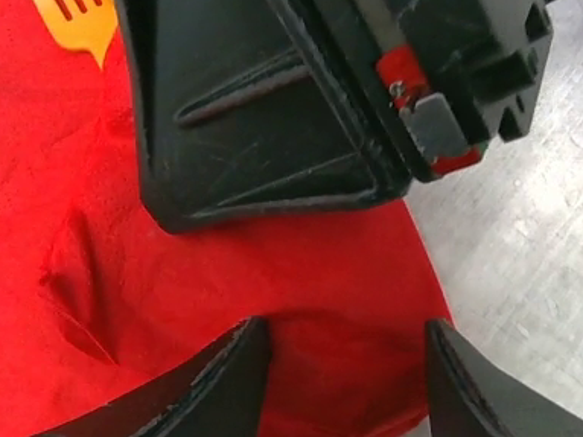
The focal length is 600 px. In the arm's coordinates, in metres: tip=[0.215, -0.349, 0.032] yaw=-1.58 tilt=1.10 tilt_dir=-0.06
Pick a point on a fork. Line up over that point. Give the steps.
Fork: at (76, 11)
Where the gripper would land: (346, 329)
Offset right in the image ~ -0.077 m
Offset up in the image ~ 0.088 m
Image right, in the arm's axes = (cos(yaw), sin(yaw)) = (cos(-1.58), sin(-1.58)) = (-0.009, -1.000)
Image up, in the arm's axes = (-sin(yaw), cos(yaw)) = (1.000, -0.009)
Move = offset right * image right + offset up * image up = -0.077 * (-0.009, -1.000) + 0.088 * (1.000, -0.009) = (0.089, 0.076) m
Target = tip + move = (0.215, -0.349) + (0.089, 0.076) = (0.304, -0.273) m
Distance to move = sqrt(0.089**2 + 0.076**2) = 0.117 m
Already lined up (within 0.02 m)? 0.117 >= 0.02, so no
